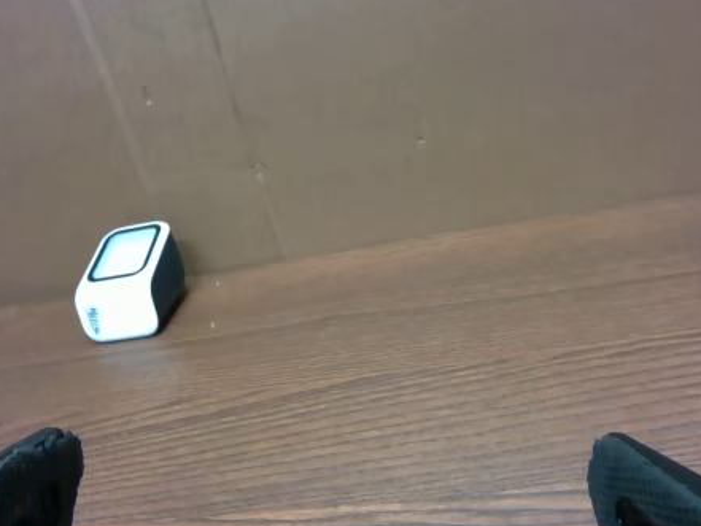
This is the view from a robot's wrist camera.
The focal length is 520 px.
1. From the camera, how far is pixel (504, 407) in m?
0.351 meters
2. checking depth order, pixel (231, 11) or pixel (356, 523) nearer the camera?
pixel (356, 523)
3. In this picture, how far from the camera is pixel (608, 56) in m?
0.536 meters
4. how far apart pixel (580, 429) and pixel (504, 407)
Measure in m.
0.050 meters
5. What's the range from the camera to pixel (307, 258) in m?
0.654 meters
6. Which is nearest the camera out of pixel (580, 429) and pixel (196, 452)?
pixel (580, 429)
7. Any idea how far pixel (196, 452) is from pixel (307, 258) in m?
0.321 meters
